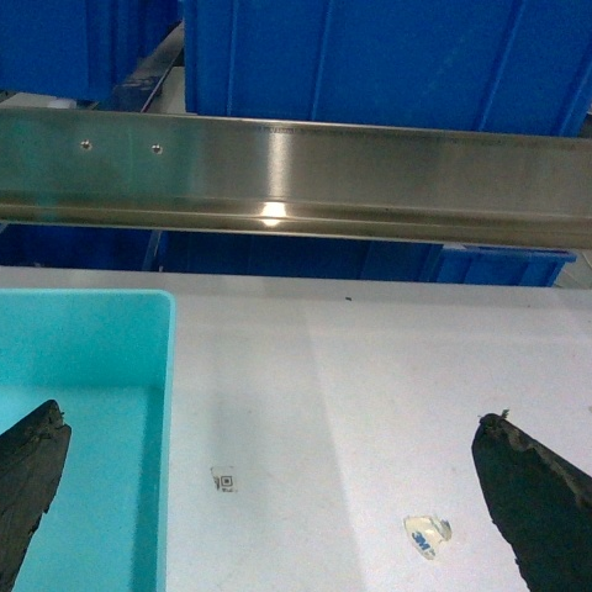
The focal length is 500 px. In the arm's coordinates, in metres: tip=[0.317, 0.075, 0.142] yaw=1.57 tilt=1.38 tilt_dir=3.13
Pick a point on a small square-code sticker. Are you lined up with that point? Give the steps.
Small square-code sticker: at (225, 477)
Spot straight below the gripper: below the picture
Gap right in the picture ≈ -0.006 m
Gap up in the picture ≈ 0.124 m
Picture right, in the arm's axes = (cos(yaw), sin(yaw)) = (cos(1.57), sin(1.57)) = (0.001, 1.000)
Picture up, in the arm's axes = (-sin(yaw), cos(yaw)) = (-1.000, 0.001)
Move = gap right × picture right + gap up × picture up = -0.006 × (0.001, 1.000) + 0.124 × (-1.000, 0.001) = (-0.124, -0.006) m
Goal = tip + move = (0.317, 0.075) + (-0.124, -0.006) = (0.193, 0.069) m
Length of the move = √((-0.124)² + (-0.006)²) = 0.124 m
Lined up (within 0.02 m)? 0.124 ≥ 0.02, so no
